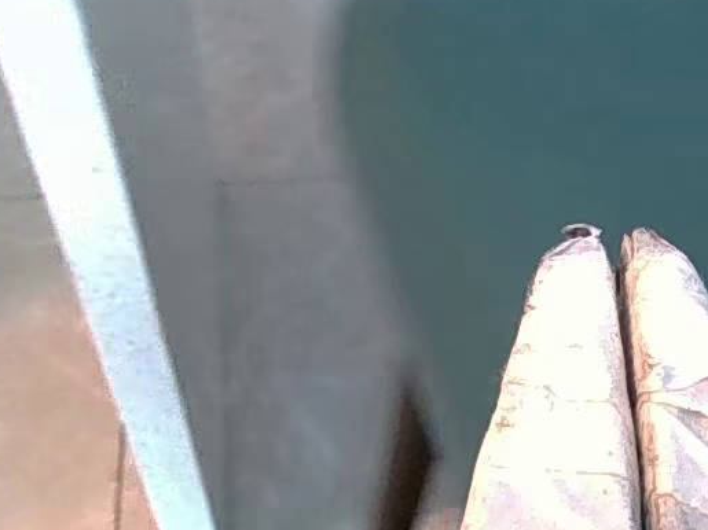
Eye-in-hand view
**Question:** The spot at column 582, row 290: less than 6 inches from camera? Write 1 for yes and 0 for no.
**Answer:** 1

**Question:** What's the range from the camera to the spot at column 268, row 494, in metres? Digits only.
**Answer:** 0.906

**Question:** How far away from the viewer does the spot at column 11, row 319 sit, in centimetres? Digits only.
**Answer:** 110.4

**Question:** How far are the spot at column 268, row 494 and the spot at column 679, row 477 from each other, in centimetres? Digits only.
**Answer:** 85.7

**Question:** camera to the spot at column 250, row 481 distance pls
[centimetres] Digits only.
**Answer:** 91.9

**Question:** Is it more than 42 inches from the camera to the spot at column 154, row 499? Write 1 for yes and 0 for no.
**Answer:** 0

